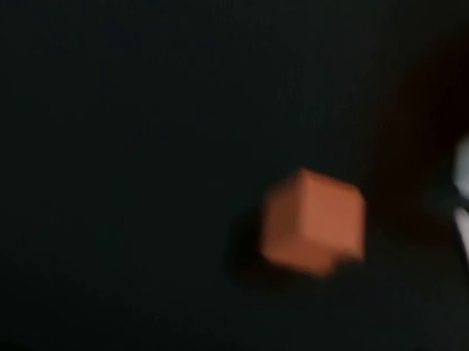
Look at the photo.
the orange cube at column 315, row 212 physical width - 5.5 cm
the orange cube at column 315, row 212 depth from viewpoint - 36.1 cm
